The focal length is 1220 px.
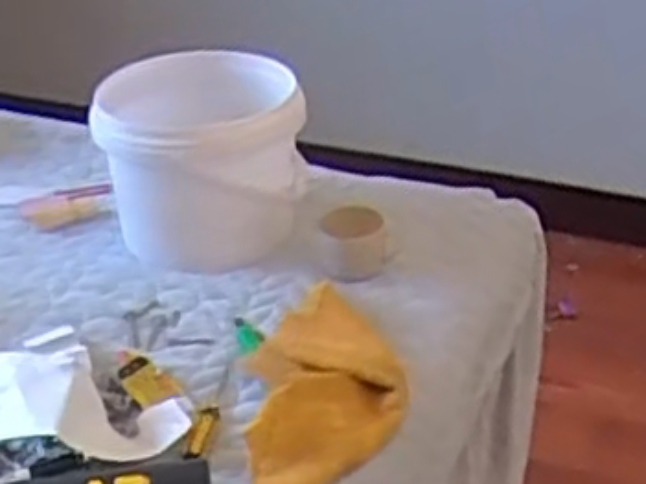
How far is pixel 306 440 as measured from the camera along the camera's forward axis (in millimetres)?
883

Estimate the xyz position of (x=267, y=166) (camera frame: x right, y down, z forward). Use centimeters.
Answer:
(-5.2, -7.0, 113.4)

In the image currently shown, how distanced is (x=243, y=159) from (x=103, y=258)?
0.17m

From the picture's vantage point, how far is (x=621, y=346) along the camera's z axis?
188.5cm

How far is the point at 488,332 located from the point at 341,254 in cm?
14.8

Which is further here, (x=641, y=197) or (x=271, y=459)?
(x=641, y=197)

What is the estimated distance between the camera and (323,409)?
2.969 ft

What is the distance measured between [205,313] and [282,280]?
83 mm

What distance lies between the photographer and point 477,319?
1090mm

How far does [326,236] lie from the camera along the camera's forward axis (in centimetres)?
110.9

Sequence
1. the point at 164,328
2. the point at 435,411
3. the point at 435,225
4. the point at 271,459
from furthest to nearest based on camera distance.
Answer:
the point at 435,225 > the point at 164,328 > the point at 435,411 > the point at 271,459

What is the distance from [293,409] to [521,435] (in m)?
0.43

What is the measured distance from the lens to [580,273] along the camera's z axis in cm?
209.1

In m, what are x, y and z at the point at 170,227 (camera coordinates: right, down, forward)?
(-0.145, -0.014, 1.148)

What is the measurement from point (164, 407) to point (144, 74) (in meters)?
0.39

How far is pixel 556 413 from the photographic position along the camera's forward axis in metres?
1.71

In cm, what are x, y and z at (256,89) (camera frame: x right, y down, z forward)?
(-7.0, -16.1, 128.3)

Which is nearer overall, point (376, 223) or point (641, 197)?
point (376, 223)

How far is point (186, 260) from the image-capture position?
1.16 metres

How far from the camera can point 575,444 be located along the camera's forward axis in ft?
5.45

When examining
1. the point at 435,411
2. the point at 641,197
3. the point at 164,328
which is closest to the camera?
the point at 435,411

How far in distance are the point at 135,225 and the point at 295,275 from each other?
16.3 centimetres

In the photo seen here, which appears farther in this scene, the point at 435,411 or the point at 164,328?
the point at 164,328
